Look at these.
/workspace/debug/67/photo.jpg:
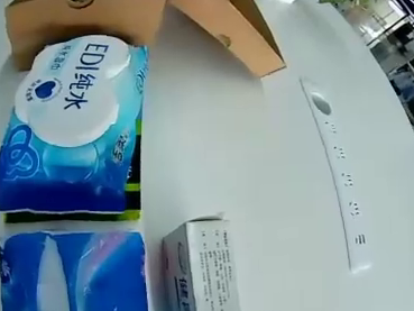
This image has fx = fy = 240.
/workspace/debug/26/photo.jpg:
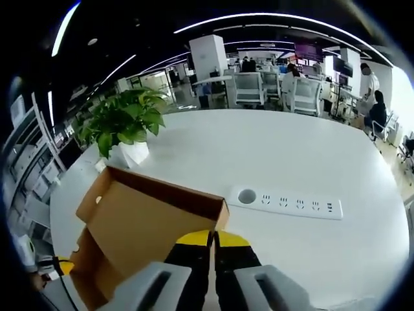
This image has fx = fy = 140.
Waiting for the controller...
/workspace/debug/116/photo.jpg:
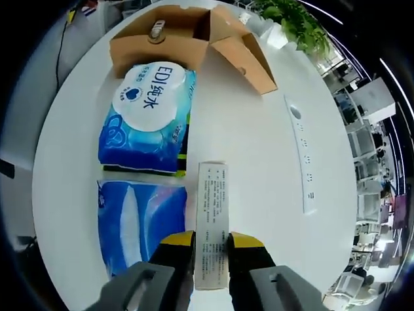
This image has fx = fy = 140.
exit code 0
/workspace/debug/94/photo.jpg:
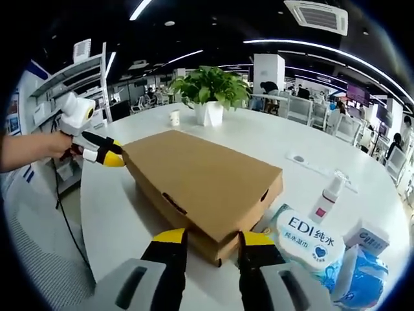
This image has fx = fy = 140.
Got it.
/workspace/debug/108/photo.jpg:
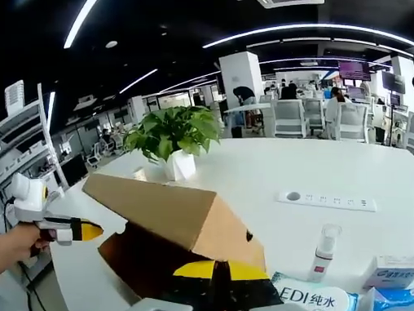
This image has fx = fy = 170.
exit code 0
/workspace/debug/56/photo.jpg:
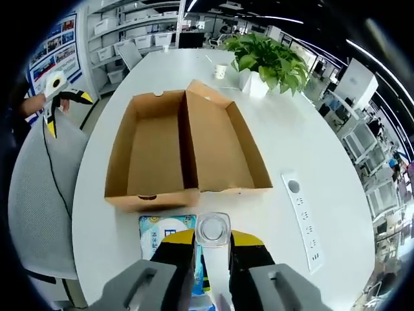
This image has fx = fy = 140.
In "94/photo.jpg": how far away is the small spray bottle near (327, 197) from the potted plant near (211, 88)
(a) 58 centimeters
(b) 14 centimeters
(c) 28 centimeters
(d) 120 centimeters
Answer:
a
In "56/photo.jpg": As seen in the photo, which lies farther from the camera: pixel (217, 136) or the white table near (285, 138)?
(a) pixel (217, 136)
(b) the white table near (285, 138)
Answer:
b
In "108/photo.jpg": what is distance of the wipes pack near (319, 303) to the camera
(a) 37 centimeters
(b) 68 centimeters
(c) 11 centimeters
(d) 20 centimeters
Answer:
c
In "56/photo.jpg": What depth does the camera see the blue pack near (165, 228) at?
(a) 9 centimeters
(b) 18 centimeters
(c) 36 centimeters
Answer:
b
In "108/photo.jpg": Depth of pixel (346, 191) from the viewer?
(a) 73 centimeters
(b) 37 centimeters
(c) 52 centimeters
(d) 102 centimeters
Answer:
b
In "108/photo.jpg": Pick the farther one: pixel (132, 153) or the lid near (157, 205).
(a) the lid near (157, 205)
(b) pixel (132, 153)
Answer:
b
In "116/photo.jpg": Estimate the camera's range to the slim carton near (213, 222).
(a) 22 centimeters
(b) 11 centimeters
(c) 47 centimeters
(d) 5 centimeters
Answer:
b
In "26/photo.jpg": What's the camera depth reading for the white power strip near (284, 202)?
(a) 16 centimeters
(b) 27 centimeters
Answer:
b
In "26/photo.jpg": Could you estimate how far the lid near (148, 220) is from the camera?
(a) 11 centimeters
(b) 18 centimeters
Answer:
b
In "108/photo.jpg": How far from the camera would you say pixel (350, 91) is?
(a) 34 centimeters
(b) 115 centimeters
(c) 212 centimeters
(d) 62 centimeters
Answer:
c
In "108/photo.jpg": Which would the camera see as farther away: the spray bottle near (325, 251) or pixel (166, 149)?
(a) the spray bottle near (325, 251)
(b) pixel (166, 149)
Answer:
b
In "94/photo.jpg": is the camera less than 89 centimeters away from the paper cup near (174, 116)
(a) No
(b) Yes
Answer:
b
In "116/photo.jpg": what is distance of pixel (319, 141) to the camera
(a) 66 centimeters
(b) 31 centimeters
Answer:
b
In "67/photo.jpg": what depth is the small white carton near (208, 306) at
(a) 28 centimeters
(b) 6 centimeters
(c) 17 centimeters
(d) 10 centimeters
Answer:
d
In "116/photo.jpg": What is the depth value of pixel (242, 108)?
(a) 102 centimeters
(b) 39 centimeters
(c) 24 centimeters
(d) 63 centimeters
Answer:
c
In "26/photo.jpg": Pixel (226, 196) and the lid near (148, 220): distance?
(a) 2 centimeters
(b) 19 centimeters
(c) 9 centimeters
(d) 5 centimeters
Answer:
b
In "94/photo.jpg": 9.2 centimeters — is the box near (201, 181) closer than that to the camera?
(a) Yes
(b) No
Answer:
b
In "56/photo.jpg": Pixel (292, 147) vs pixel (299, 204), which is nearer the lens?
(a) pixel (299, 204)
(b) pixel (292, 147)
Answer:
a
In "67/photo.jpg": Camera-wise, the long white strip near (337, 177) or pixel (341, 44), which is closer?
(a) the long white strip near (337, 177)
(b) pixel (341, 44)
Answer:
a
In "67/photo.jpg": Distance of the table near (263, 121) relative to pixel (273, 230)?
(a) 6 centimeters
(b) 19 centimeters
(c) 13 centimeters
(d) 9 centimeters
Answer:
c
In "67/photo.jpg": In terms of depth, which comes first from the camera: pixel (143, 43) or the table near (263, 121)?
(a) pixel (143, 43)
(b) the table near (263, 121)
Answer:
a
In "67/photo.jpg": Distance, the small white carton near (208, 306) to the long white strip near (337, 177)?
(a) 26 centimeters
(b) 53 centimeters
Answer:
a
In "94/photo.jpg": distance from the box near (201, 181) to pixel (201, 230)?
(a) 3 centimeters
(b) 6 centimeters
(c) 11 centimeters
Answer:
b
